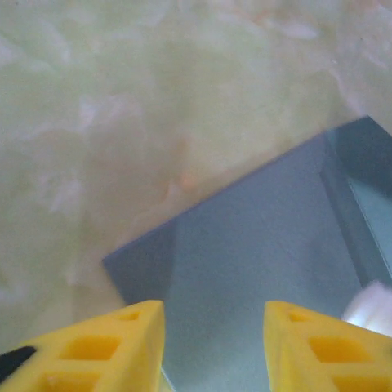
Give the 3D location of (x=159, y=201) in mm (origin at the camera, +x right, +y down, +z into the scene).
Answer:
(-12, 2, 106)

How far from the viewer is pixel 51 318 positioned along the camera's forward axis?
0.290ft

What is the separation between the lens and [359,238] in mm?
136

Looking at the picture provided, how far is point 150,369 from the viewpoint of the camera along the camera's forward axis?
0.268 feet

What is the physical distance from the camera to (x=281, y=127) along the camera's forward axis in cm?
13.2

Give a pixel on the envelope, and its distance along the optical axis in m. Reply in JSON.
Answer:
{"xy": [267, 246], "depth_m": 0.120}

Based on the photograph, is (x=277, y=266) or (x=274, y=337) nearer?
(x=274, y=337)

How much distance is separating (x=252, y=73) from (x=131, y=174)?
6.6cm

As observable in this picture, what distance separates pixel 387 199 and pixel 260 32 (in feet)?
0.313

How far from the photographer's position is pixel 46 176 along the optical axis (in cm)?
9.3

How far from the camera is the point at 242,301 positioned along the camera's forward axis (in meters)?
0.112

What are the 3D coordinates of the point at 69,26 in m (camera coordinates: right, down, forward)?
(-0.040, -0.053, 0.101)

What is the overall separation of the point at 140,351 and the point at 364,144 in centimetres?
13.8

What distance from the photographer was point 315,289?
0.125 metres

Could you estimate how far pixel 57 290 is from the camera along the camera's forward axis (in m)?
0.090

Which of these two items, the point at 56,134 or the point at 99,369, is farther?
the point at 56,134

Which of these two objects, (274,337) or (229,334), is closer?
(274,337)

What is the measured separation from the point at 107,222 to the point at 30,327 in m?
0.034
